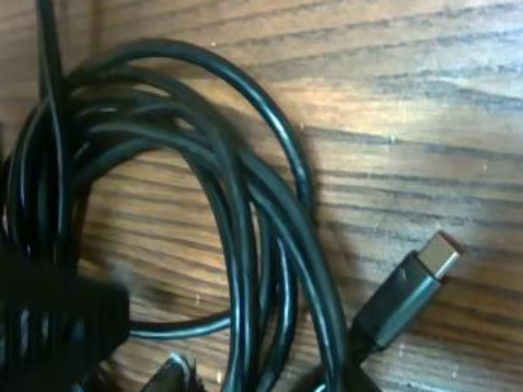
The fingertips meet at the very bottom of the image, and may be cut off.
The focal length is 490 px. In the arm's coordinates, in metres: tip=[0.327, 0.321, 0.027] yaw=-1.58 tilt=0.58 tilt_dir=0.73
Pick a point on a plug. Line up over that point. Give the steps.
Plug: at (415, 291)
Going straight down, the gripper lands at: (309, 354)
Offset right in the image ≈ 0.023 m
Offset up in the image ≈ 0.014 m
Image right, in the arm's axes = (cos(yaw), sin(yaw)) = (cos(-1.58), sin(-1.58)) = (-0.009, -1.000)
Image up, in the arm's axes = (-sin(yaw), cos(yaw)) = (1.000, -0.009)
Move = offset right · image right + offset up · image up = 0.023 · (-0.009, -1.000) + 0.014 · (1.000, -0.009) = (0.014, -0.023) m
Goal = tip + move = (0.327, 0.321) + (0.014, -0.023) = (0.341, 0.298) m
Distance to move = √(0.014² + (-0.023)²) = 0.027 m
Lined up to begin with (within 0.02 m)? 0.027 ≥ 0.02, so no
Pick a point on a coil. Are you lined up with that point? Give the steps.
Coil: at (247, 195)
Going straight down, the gripper lands at: (309, 354)
Offset right in the image ≈ -0.016 m
Offset up in the image ≈ 0.037 m
Image right, in the arm's axes = (cos(yaw), sin(yaw)) = (cos(-1.58), sin(-1.58)) = (-0.009, -1.000)
Image up, in the arm's axes = (-sin(yaw), cos(yaw)) = (1.000, -0.009)
Move = offset right · image right + offset up · image up = -0.016 · (-0.009, -1.000) + 0.037 · (1.000, -0.009) = (0.037, 0.016) m
Goal = tip + move = (0.327, 0.321) + (0.037, 0.016) = (0.364, 0.337) m
Distance to move = √(0.037² + 0.016²) = 0.040 m
Lined up (within 0.02 m)? 0.040 ≥ 0.02, so no
